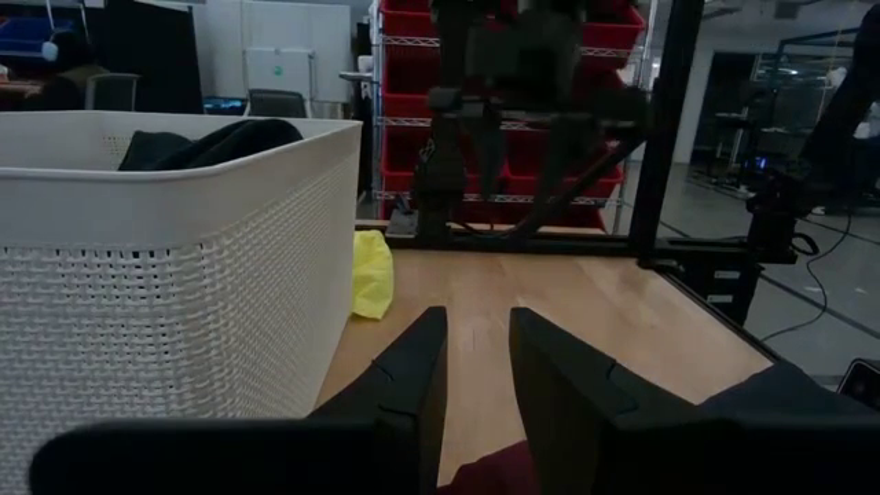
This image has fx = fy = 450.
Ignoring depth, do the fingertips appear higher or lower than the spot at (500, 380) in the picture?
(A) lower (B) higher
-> (B) higher
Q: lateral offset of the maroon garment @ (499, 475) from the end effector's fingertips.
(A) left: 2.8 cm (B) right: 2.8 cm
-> (B) right: 2.8 cm
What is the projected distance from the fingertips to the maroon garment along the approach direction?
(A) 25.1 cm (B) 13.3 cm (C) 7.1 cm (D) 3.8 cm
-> (B) 13.3 cm
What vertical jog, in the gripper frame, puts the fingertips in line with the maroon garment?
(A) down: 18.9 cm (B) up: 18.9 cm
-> (A) down: 18.9 cm
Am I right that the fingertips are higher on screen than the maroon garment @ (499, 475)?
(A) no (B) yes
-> (B) yes
